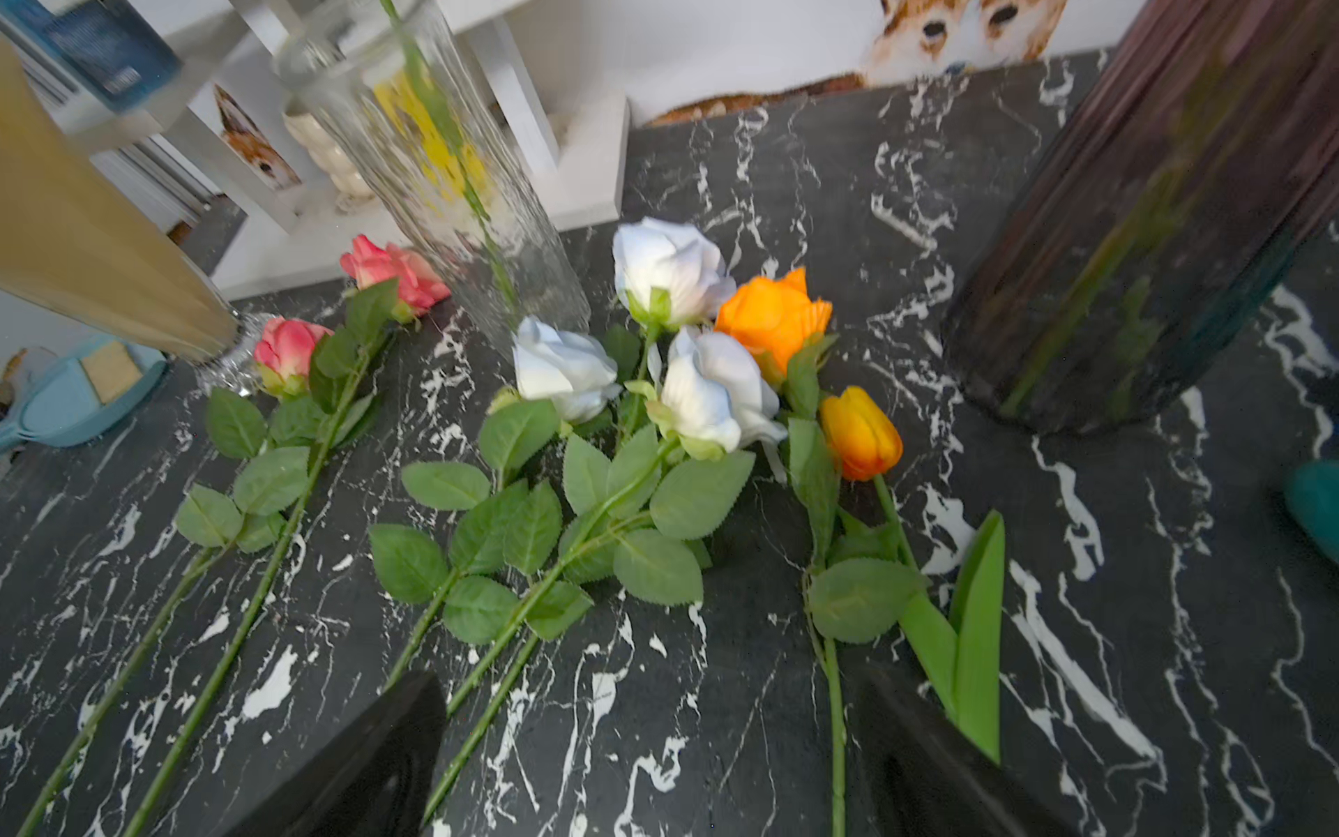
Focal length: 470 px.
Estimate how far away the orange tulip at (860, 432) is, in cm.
22.7
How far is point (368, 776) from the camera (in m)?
0.07
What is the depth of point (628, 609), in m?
0.26
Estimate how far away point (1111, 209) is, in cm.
15.7
